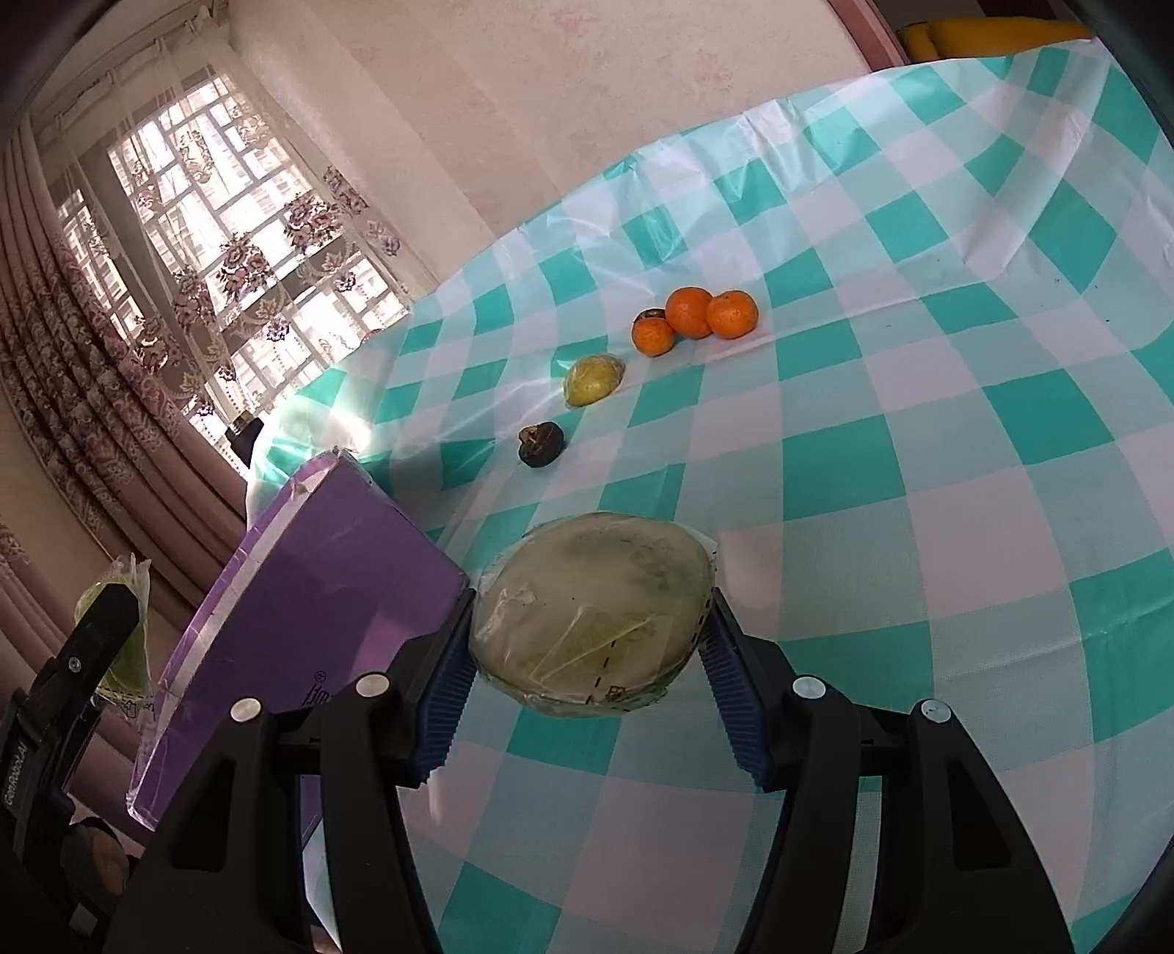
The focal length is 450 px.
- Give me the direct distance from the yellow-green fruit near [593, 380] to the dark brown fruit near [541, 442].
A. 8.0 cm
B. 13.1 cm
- A
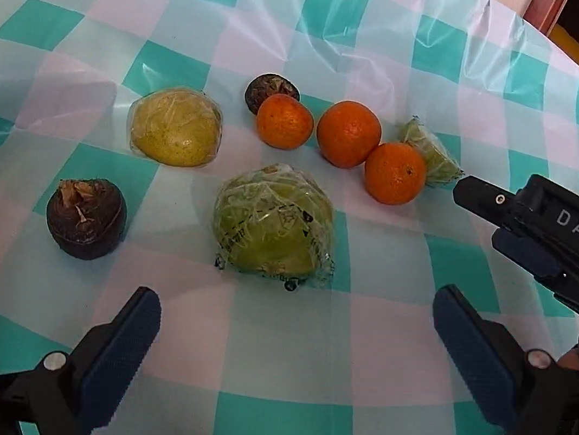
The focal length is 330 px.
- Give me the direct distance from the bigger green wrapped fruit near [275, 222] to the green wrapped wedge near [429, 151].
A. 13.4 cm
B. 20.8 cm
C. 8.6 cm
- A
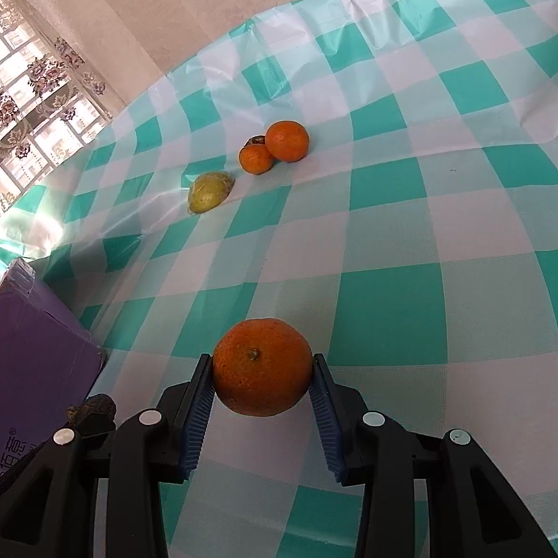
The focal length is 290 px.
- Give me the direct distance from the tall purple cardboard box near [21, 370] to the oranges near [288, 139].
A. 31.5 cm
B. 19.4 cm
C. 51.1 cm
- A
